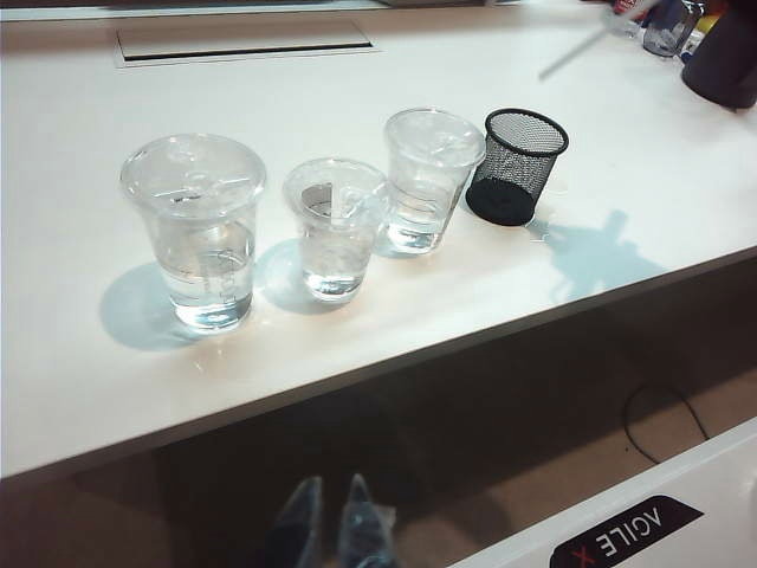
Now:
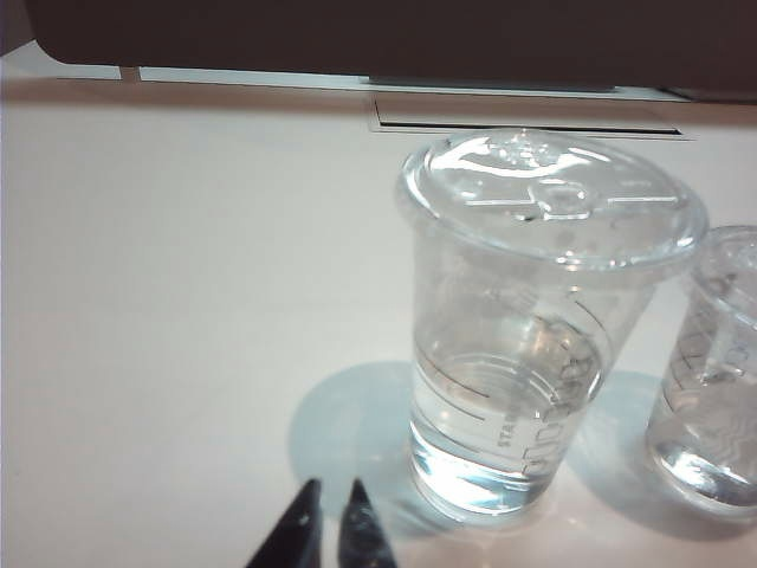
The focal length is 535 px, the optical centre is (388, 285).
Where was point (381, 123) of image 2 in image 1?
[125, 58]
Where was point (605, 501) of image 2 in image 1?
[281, 309]
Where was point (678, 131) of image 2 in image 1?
[371, 44]
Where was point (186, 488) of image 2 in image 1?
[45, 352]
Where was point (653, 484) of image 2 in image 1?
[306, 297]
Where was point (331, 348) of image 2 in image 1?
[117, 259]
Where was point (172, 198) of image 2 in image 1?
out of view
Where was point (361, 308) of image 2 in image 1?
[133, 229]
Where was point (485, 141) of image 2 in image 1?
[165, 150]
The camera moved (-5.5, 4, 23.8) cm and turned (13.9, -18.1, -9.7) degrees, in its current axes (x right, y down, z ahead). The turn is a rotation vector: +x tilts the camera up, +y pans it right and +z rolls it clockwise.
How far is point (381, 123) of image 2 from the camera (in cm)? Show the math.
Same point in image 1: (125, 58)
Lens distortion: small
With the camera's turn undone = (125, 58) rotated by (-13.9, 18.1, 9.7) degrees = (347, 191)
Parallax in y = 191 - 123 = 68 px
Pixels from centre = 191 - 285 = -94 px
Depth = (focal length * move down - pixels from centre * move ahead) / parallax = (535 * 4 - (-94) * 23.8) / 68 = (2140 - (-2237.2)) / 68 = 4377.2 / 68 = 64.4 cm
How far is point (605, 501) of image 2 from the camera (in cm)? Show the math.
Same point in image 1: (281, 309)
Lens distortion: small
With the camera's turn undone = (281, 309) rotated by (-13.9, 18.1, 9.7) degrees = (437, 438)
Parallax in x = 437 - 605 = -168 px
Pixels from centre = 437 - 388 = 49 px
Depth = (focal length * move right - pixels from centre * move ahead) / parallax = (535 * (-5.5) - 49 * 23.8) / (-168) = (-2942.5 - 1166.2) / (-168) = -4108.7 / (-168) = 24.5 cm
